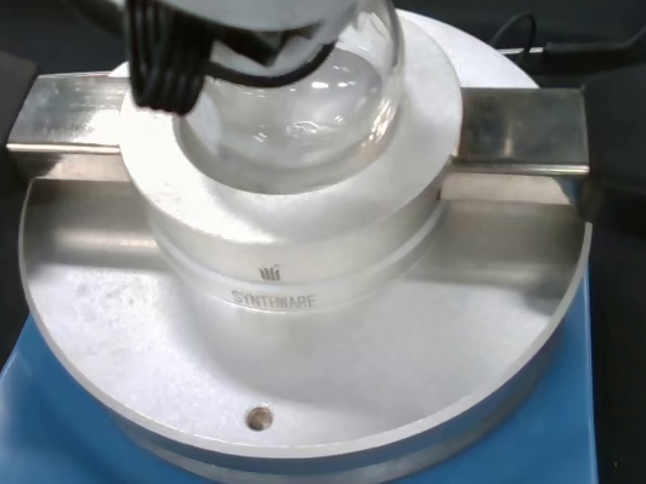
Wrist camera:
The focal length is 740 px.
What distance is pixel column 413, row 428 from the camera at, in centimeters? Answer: 15.2 centimeters
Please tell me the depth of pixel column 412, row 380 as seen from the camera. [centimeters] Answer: 15.8 centimeters
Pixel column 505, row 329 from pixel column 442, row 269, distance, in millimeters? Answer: 20 millimeters
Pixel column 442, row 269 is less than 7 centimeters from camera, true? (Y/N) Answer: N
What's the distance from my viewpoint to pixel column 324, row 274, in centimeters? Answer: 16.0 centimeters
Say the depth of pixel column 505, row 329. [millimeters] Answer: 164 millimeters
